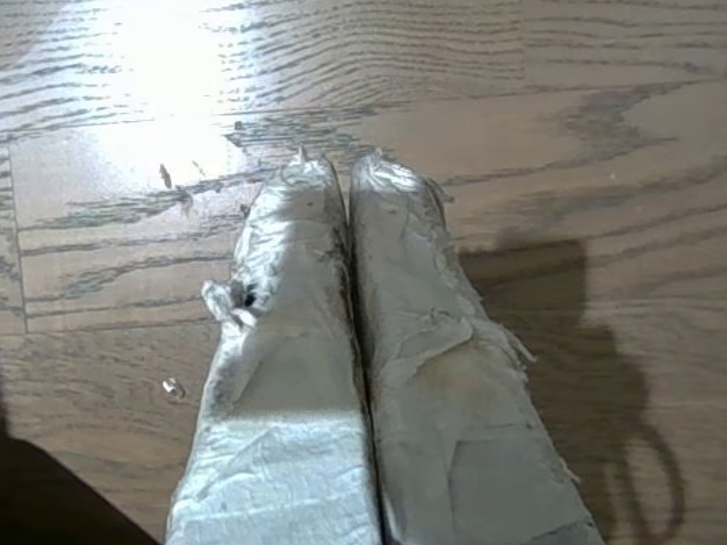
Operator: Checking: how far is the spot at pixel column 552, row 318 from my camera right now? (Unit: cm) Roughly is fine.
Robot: approx. 57cm
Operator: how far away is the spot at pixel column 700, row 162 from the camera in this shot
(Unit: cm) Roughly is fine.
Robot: approx. 56cm
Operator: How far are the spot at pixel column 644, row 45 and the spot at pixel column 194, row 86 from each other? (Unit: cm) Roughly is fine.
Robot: approx. 28cm
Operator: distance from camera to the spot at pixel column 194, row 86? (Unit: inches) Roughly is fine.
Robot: approx. 21in
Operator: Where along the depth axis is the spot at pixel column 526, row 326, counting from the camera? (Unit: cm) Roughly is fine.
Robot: approx. 57cm
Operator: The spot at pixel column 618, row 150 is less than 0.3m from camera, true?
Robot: nope
